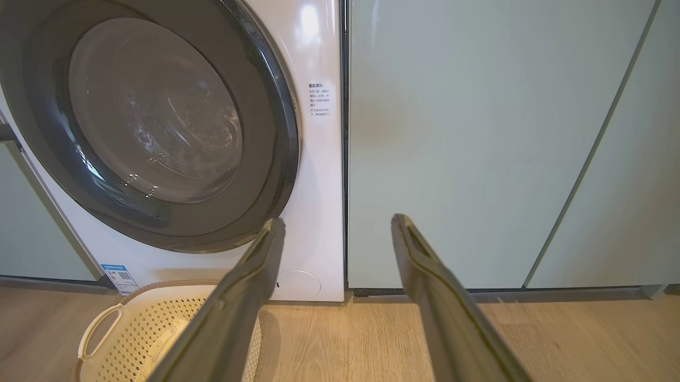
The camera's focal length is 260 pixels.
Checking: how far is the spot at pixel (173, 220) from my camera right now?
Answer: 48.4 cm
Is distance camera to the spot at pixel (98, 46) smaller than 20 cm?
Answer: no
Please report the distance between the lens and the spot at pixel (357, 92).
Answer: 38.0 cm
